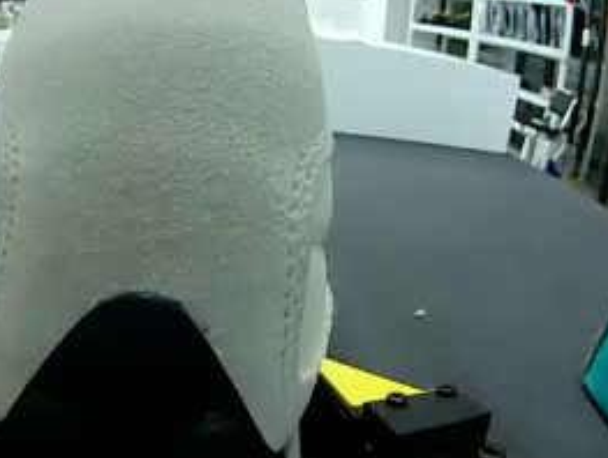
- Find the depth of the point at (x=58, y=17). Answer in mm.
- 68 mm
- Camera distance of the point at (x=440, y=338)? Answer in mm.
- 198 mm
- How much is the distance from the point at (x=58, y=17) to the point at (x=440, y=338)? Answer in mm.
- 182 mm
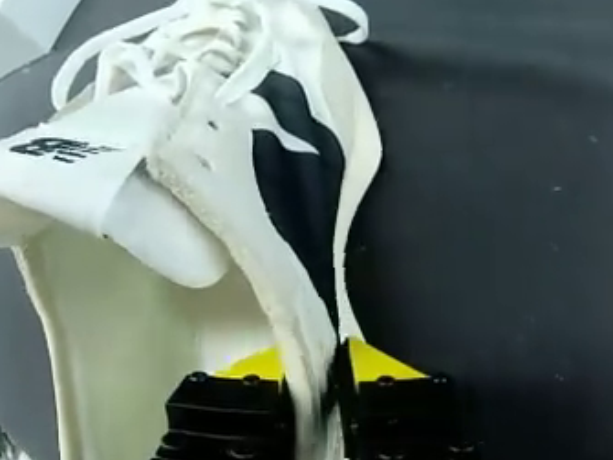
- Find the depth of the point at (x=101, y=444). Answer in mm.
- 145 mm
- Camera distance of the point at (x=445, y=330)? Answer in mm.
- 145 mm
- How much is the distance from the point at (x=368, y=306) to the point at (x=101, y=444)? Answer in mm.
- 142 mm
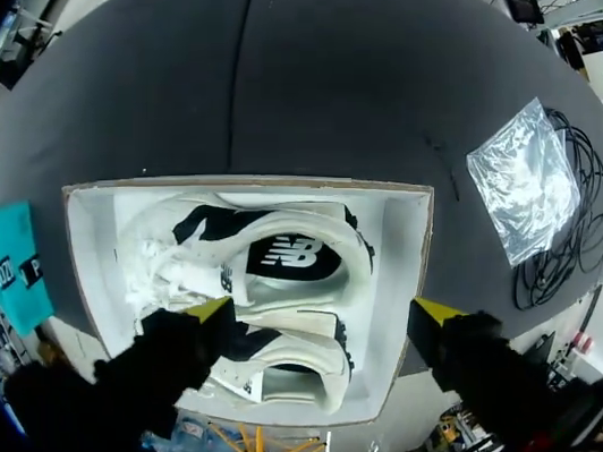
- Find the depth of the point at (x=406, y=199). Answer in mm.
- 204 mm
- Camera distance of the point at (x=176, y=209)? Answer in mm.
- 222 mm
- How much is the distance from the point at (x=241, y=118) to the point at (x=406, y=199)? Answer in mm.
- 198 mm
